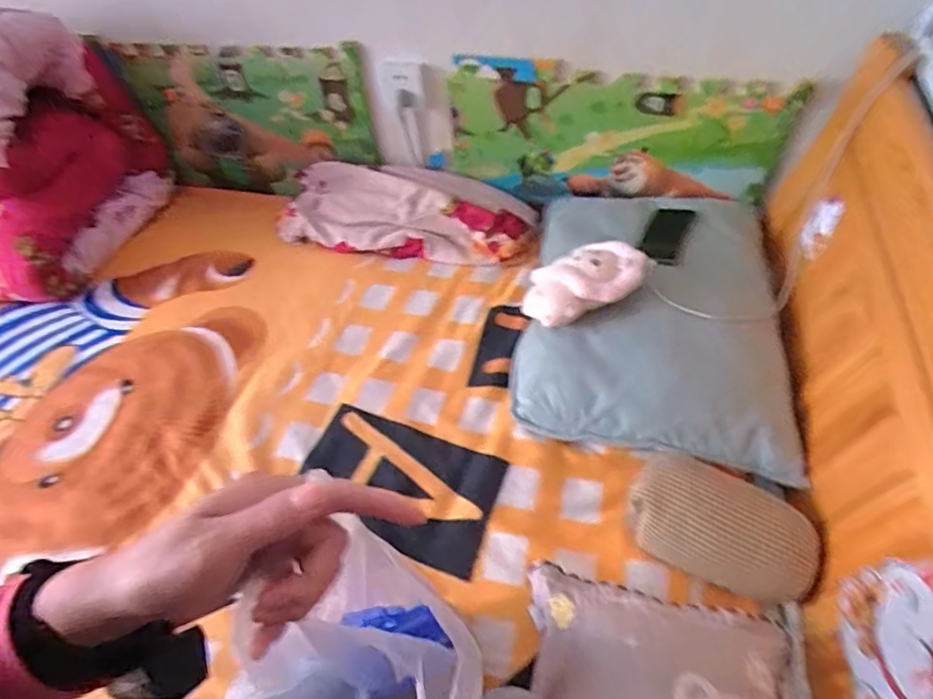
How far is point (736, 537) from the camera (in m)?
0.658
